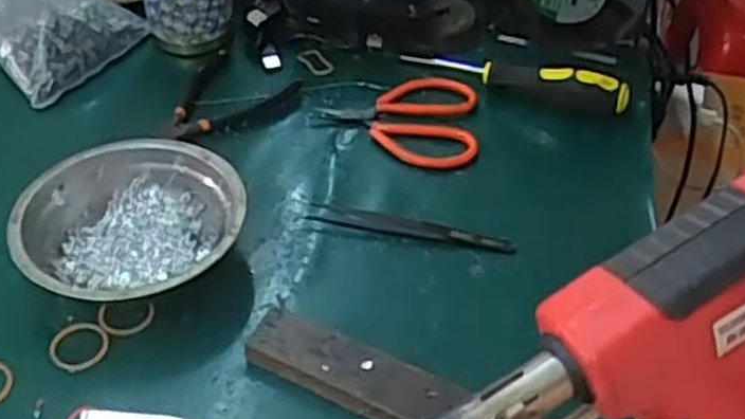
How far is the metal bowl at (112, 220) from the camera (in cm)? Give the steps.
Edge pixels: (7, 246), (246, 195)
Real span parallel to the image plane ≈ 14.3 cm
Span in pixels = √((246 − 7)² + (246 − 195)²) = 244 px
Focal length ≈ 820 px
Depth = focal length × real span / span in pixels = 820 × 14.3 / 244 = 48.1 cm
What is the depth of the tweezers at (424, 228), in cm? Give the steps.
Edge pixels: (307, 212), (515, 246)
Real span parallel to the image plane ≈ 13.1 cm
Span in pixels = √((515 − 307)² + (246 − 212)²) = 211 px
Depth = focal length × real span / span in pixels = 820 × 13.1 / 211 = 50.9 cm
